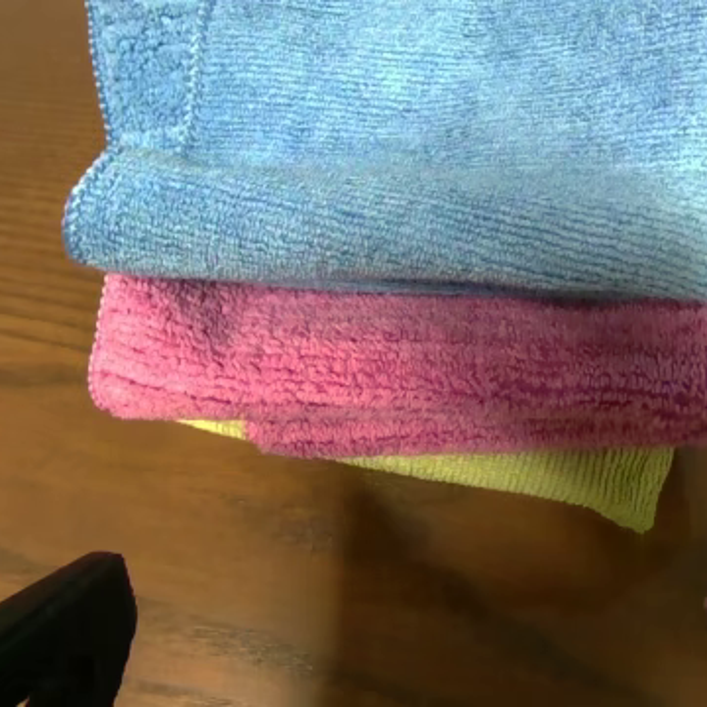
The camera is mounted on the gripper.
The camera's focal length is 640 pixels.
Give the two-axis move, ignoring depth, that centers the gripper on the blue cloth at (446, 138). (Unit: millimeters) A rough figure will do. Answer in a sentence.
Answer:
Go 8 millimetres to the right and 53 millimetres up.
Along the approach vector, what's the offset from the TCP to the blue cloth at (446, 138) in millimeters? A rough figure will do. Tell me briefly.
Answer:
80 millimetres forward.
